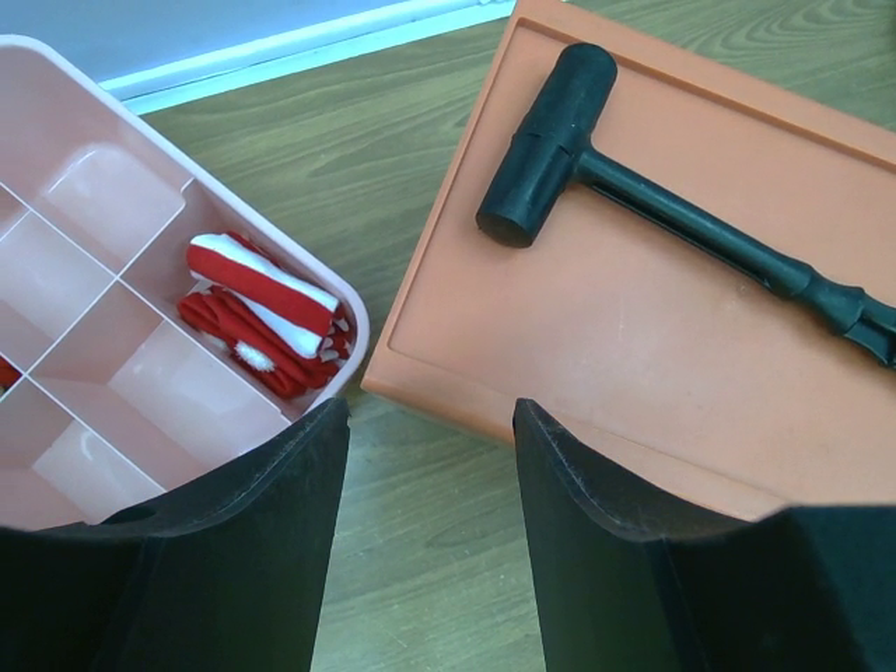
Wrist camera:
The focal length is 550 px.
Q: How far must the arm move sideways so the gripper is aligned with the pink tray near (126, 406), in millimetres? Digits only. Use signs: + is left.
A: +177
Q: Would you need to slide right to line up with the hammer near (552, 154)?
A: yes
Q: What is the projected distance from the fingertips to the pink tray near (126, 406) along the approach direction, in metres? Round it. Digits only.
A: 0.09
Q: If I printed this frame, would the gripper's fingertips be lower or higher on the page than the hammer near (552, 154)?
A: lower
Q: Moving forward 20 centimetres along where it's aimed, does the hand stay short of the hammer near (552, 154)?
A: no
